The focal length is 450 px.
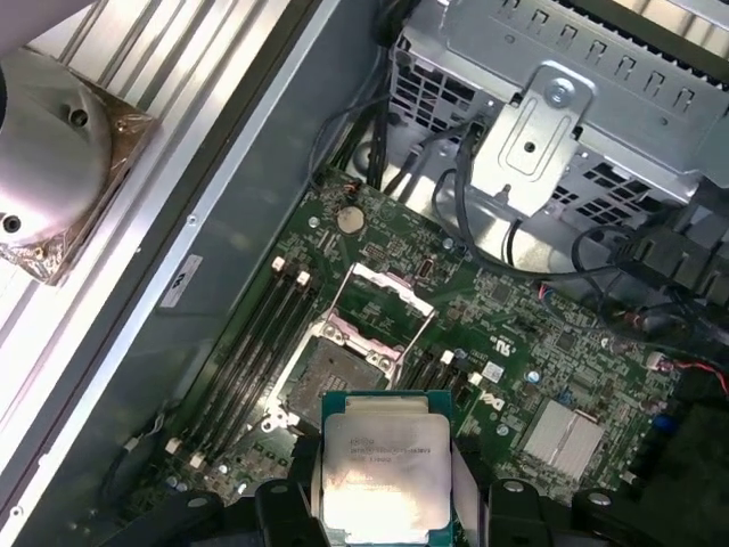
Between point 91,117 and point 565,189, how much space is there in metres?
0.36

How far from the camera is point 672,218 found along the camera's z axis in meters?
0.26

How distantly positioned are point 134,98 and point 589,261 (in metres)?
0.39

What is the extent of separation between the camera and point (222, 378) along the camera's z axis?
0.33 meters

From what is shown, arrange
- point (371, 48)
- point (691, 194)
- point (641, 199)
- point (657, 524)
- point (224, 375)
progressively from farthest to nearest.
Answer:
point (224, 375) → point (371, 48) → point (641, 199) → point (691, 194) → point (657, 524)

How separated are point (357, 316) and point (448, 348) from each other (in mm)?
70

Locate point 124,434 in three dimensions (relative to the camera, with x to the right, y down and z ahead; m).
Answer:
(-0.144, 0.095, 0.273)

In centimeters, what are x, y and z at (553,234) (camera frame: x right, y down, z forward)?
(14.8, -3.4, 34.8)

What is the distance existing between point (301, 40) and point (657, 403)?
1.092ft

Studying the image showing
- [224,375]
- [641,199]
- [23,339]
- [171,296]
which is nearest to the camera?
[171,296]

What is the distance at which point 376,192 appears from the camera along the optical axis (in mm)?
340

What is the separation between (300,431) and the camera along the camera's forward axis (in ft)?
1.06

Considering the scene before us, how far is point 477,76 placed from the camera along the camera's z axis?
26.3 centimetres

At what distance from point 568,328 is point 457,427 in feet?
0.36

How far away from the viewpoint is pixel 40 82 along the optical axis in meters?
0.31

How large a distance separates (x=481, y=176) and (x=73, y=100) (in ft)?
1.00

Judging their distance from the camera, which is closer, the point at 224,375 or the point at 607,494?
the point at 607,494

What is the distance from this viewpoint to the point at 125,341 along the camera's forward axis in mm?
186

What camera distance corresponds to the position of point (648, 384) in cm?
32.5

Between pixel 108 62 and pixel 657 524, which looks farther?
pixel 108 62

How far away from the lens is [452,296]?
33.3cm

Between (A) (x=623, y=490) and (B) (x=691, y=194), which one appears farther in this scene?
(A) (x=623, y=490)

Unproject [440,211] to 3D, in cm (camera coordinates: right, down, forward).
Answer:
(6.1, -5.2, 35.0)
